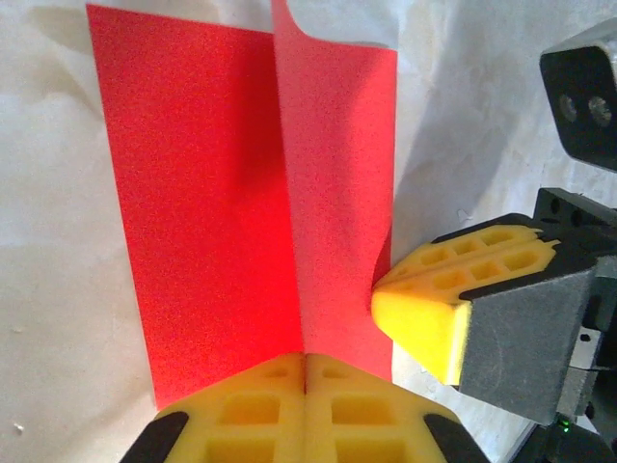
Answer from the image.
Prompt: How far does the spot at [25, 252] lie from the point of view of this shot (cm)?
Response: The spot at [25, 252] sits about 7cm away.

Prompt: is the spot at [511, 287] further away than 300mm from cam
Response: Nope.

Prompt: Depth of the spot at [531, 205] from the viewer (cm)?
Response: The camera is 26cm from the spot at [531, 205].

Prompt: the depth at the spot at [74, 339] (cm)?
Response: I'd estimate 8cm.

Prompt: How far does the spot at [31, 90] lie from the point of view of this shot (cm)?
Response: Looks like 7cm.

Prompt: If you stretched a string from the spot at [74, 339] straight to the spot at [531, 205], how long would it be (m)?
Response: 0.27m or so.

